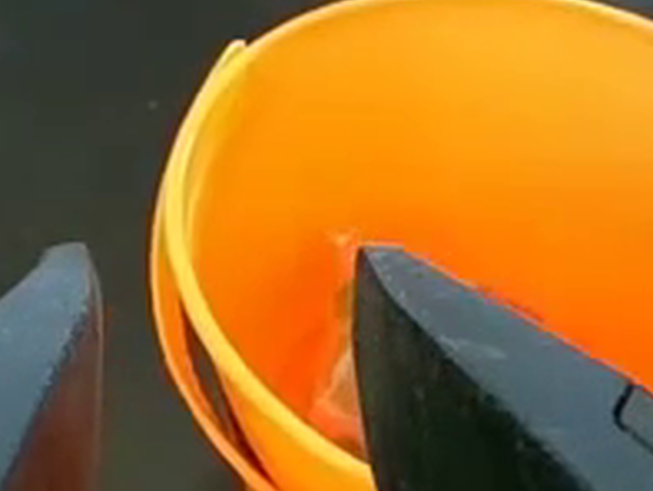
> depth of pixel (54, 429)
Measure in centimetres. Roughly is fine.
About 8 centimetres.
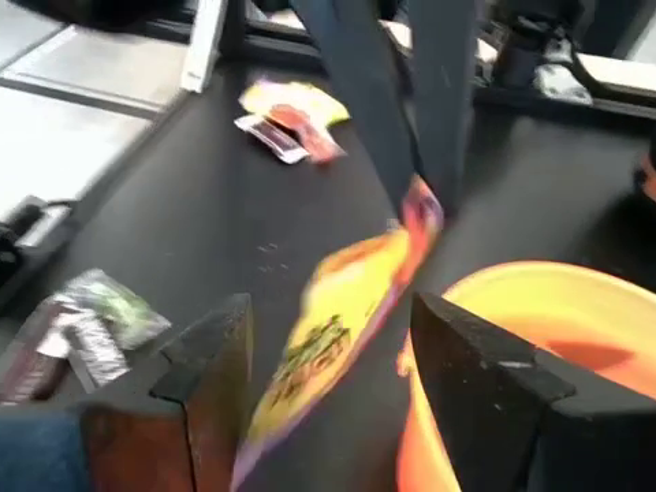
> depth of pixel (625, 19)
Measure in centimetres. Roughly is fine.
About 208 centimetres.
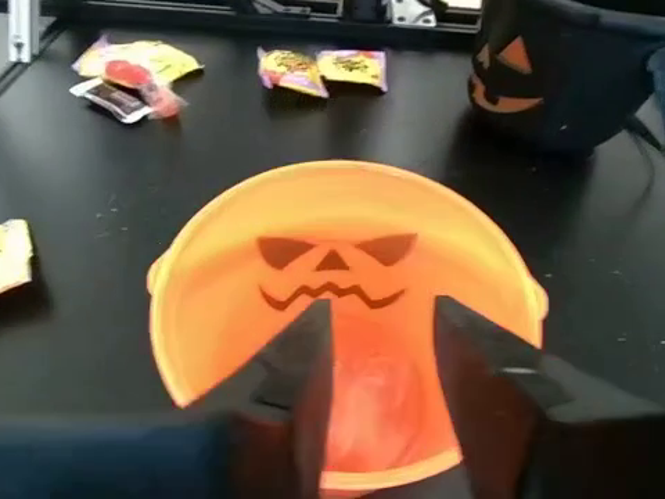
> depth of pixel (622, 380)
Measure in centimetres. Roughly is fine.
About 28 centimetres.
